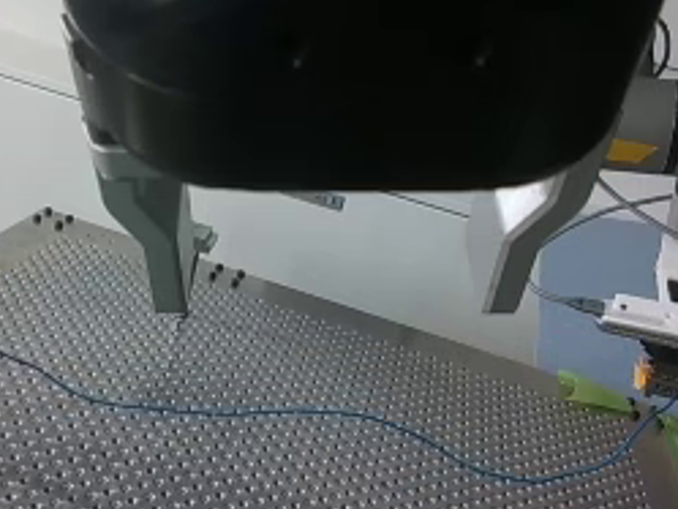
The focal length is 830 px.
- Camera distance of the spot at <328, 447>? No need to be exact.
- About 77 cm.
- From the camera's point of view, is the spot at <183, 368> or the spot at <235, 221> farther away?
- The spot at <235, 221>, by depth.
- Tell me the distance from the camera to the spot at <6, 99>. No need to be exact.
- Its depth is about 152 cm.
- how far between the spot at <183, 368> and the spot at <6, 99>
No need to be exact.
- Approximately 94 cm.
